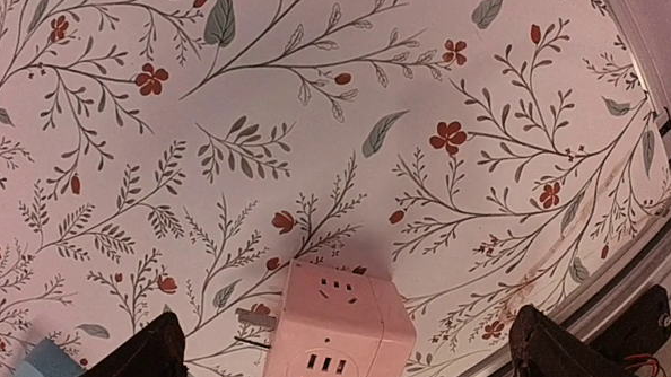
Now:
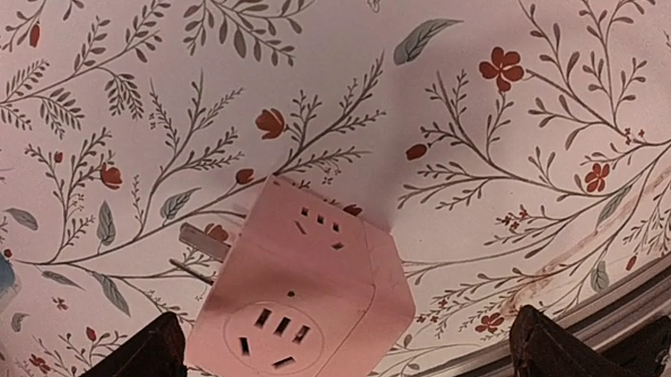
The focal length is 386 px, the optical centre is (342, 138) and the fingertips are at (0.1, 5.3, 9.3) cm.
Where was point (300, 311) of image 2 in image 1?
[336, 350]
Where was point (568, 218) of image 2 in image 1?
[534, 233]
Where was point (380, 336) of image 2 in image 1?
[396, 357]
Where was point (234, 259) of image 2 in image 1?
[283, 326]
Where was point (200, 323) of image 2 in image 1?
[268, 376]
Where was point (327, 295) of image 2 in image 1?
[352, 336]
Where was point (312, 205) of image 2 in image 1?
[328, 275]
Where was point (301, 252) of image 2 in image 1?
[327, 311]
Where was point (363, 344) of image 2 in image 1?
[385, 365]
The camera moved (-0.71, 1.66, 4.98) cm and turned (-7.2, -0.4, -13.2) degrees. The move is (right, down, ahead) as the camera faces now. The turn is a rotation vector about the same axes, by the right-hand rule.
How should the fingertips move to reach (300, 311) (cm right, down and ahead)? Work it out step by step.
Match in image 1: (336, 350)
Lens distortion: too large to triangulate
Depth ~ 10.3 cm
Right of the camera ~ -1.2 cm
Down from the camera ~ 5.0 cm
From the fingertips = (right, down, depth) - fingertips = (-1.2, 5.0, 10.3) - (0.1, 5.3, 9.3) = (-1.3, -0.3, 1.0) cm
Between the fingers? maybe
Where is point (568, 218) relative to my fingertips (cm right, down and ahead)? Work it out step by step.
Match in image 1: (534, 233)
Lens distortion: too large to triangulate
Depth ~ 16.5 cm
Right of the camera ~ 11.1 cm
Down from the camera ~ 3.9 cm
From the fingertips = (right, down, depth) - fingertips = (11.1, 3.9, 16.5) - (0.1, 5.3, 9.3) = (11.0, -1.4, 7.2) cm
Between the fingers? no
